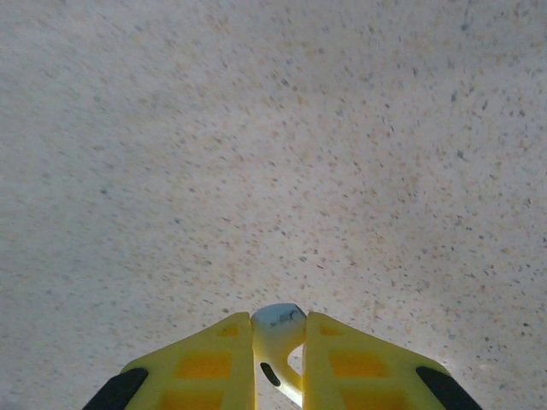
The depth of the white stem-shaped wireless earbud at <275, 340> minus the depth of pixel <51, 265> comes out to -21.2 centimetres.
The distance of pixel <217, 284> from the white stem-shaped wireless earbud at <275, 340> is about 16.6 centimetres.
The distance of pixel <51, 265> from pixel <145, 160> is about 14.0 centimetres.
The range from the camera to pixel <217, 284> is 24.1 centimetres.
